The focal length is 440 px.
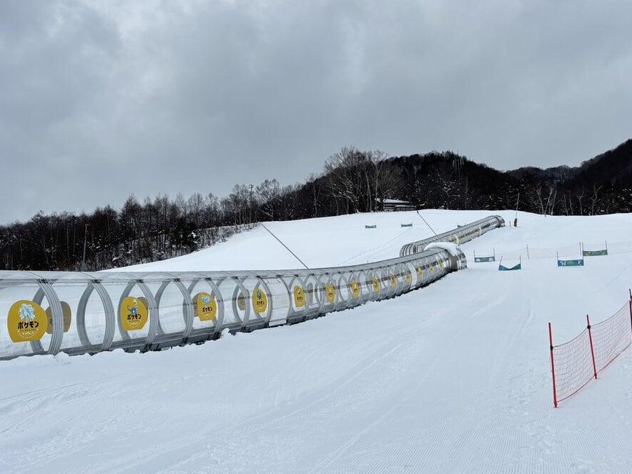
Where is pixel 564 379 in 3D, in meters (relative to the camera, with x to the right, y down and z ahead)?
(4.74, 2.72, 8.41)

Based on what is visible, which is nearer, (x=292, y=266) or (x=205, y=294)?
(x=205, y=294)

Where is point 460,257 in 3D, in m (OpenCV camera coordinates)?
(11.23, 1.53, 33.90)

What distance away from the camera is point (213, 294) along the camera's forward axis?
515 inches

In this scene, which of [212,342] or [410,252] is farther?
[410,252]

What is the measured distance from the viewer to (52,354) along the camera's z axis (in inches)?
370

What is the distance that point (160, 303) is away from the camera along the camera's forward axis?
1164 cm

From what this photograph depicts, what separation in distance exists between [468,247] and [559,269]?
55.9ft

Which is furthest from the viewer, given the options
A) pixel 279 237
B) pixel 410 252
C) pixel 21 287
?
pixel 279 237

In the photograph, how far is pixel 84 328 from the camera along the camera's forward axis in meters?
10.1

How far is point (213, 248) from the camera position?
6099cm

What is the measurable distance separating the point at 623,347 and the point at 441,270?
20.8m

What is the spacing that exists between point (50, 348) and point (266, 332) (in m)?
6.19

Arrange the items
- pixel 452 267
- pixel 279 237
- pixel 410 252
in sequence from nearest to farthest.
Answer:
1. pixel 452 267
2. pixel 410 252
3. pixel 279 237

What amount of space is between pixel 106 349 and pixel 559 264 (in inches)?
1203

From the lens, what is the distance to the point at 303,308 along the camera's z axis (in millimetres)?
16766

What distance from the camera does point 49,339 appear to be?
9.46 meters

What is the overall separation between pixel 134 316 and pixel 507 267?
29.5 m

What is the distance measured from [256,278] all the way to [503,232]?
44.9 metres

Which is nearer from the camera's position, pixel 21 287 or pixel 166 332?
pixel 21 287

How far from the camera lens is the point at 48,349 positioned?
371 inches

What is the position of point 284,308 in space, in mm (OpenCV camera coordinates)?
(-1104, 2499, 15722)

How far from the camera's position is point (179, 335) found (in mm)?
11946
